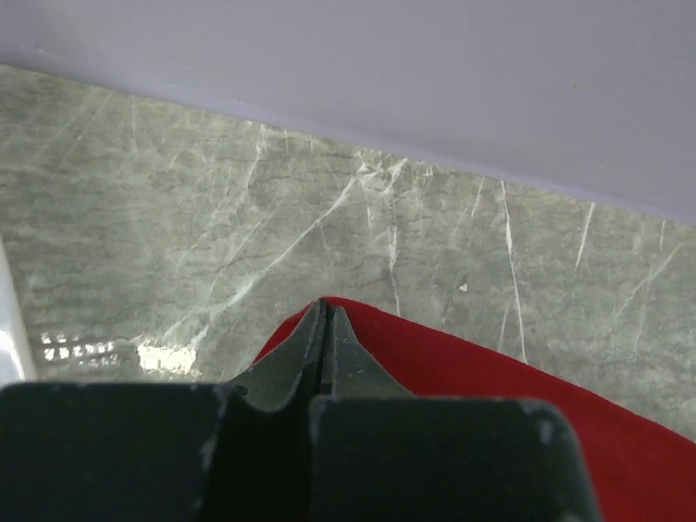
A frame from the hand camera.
Which of pixel 158,178 or pixel 488,227 is the shorter distance from the camera?
pixel 158,178

What distance is pixel 405,86 from the camera at in cm? A rough figure will do.
26 centimetres

At what distance from the camera does pixel 665,126 appear in cm? A rough figure will do.
27 centimetres

